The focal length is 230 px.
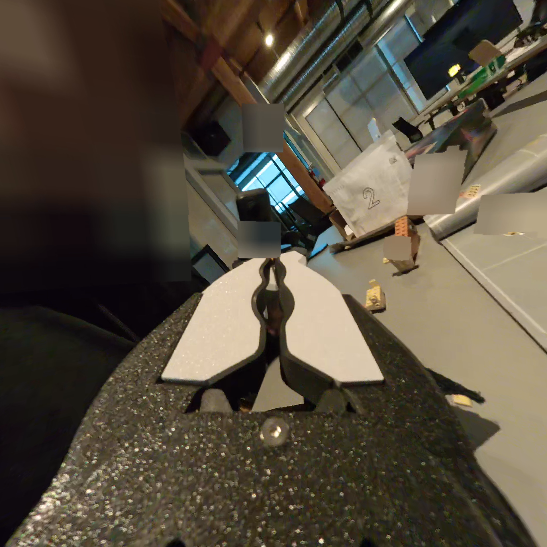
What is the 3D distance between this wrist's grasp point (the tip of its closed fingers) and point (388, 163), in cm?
38.3

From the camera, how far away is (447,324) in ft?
0.590

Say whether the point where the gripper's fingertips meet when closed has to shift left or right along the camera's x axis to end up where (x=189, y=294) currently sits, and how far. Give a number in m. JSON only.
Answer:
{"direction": "left", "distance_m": 0.141}

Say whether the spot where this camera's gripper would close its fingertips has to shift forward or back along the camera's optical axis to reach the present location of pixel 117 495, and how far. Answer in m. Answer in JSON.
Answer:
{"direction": "back", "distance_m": 0.103}

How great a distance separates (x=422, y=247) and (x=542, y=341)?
0.655ft

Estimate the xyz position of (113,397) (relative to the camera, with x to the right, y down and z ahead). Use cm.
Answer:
(-4.1, 3.2, 5.9)

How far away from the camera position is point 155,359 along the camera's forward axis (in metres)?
0.069

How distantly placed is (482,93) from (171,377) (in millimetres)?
4398

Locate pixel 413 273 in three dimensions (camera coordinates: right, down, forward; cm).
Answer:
(16.3, 0.0, 26.7)

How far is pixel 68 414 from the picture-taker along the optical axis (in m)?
0.201

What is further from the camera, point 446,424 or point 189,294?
point 189,294

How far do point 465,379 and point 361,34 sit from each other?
24.230 ft

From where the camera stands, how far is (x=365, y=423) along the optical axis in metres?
0.051

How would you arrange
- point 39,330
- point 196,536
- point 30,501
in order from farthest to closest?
point 39,330, point 30,501, point 196,536

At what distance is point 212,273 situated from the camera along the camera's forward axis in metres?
0.988

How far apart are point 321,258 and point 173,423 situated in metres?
0.593

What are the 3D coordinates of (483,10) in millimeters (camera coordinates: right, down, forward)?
(3562, -4461, 3896)

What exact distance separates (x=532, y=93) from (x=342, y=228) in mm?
516

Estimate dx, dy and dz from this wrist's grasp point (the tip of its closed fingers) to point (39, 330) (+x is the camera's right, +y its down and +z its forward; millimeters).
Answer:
(-223, 64, 75)

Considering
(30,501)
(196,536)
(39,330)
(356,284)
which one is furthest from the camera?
(356,284)

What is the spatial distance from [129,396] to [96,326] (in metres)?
0.251

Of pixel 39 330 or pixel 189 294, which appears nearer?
pixel 39 330

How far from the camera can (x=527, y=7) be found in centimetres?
387.5

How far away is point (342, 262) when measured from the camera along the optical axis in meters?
0.474

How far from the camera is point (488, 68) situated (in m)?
2.554

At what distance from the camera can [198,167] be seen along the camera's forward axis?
3680mm

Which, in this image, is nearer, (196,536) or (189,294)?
(196,536)
